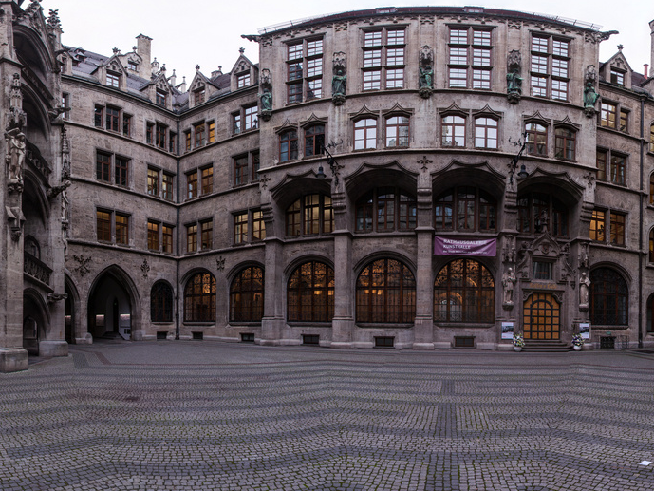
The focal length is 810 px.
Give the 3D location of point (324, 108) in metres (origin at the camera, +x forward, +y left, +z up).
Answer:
(42.71, 0.37, 6.86)

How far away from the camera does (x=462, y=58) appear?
4240 centimetres

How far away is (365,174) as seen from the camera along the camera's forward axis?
1626 inches

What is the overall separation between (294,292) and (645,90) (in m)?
23.7

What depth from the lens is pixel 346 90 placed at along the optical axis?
140 feet

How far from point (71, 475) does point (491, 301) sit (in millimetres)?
34813

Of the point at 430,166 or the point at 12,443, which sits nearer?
the point at 12,443

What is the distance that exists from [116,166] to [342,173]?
1375cm

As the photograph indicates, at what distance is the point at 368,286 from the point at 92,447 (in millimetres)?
32314

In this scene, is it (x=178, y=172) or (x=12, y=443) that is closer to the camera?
(x=12, y=443)

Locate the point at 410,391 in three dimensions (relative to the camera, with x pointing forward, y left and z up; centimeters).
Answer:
(1775, -175, -323)

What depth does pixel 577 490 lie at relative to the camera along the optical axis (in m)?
8.45

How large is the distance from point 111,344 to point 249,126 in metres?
14.8

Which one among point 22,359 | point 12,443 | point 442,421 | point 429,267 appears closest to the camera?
point 12,443

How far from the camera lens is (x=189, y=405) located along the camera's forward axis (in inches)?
587

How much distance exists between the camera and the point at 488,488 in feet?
27.5

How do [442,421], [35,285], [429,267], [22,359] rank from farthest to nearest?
[429,267], [35,285], [22,359], [442,421]

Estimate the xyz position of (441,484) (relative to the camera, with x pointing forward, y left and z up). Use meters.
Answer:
(8.50, -1.18, -2.53)

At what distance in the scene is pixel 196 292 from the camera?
48.1m

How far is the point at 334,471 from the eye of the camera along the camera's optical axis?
897cm

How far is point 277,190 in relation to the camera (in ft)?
142

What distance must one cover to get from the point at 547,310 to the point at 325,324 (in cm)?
1127
